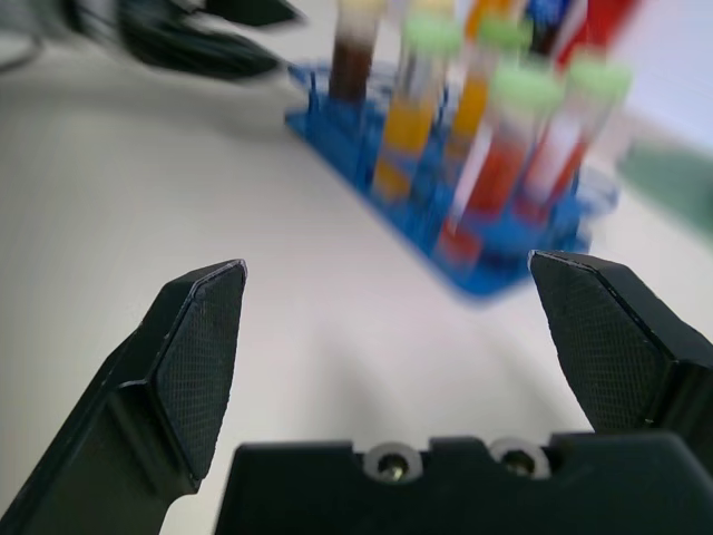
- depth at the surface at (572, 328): 8.6cm
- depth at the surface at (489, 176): 22.3cm
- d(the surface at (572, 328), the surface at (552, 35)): 68.1cm
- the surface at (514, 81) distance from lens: 19.6cm
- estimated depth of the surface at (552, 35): 62.7cm
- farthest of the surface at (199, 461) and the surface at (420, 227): the surface at (420, 227)
